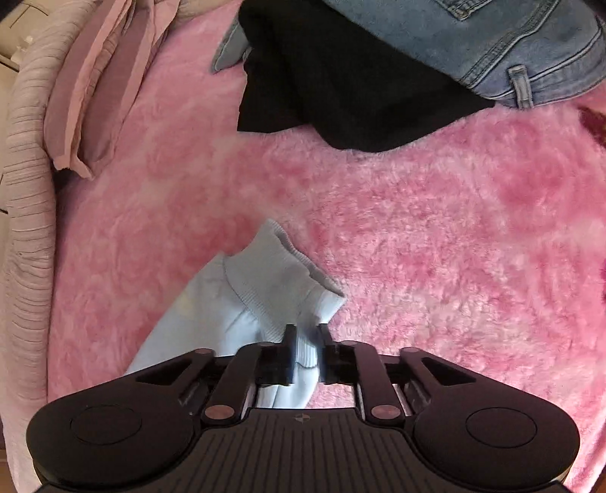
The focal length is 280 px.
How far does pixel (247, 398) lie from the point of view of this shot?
From the lens, pixel (247, 398) is about 6.5 cm away.

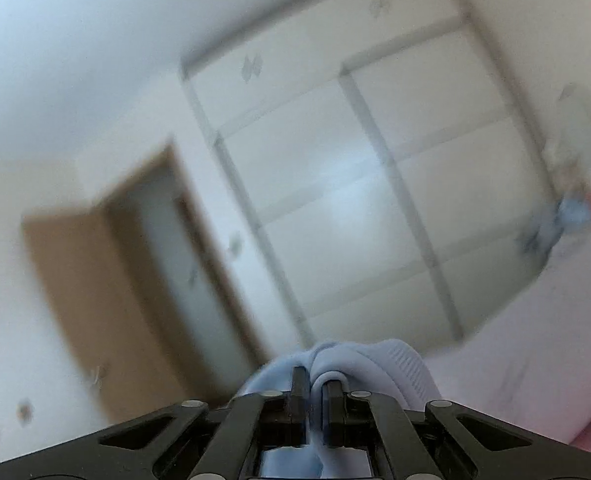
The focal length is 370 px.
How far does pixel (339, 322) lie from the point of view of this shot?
From the lens, pixel (339, 322) is about 218.2 cm away.

